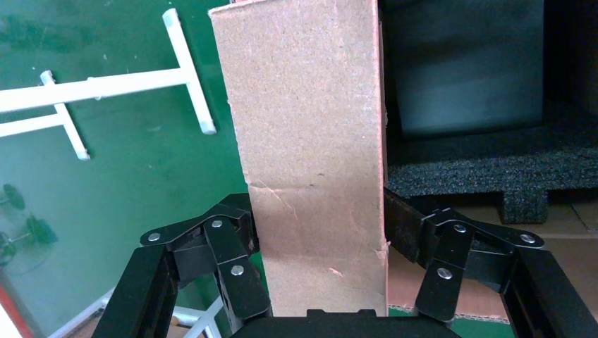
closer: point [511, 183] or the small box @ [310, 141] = small box @ [310, 141]
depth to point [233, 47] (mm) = 111
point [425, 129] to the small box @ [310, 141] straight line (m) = 0.36
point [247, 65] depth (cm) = 11
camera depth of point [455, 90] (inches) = 16
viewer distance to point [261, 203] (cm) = 13
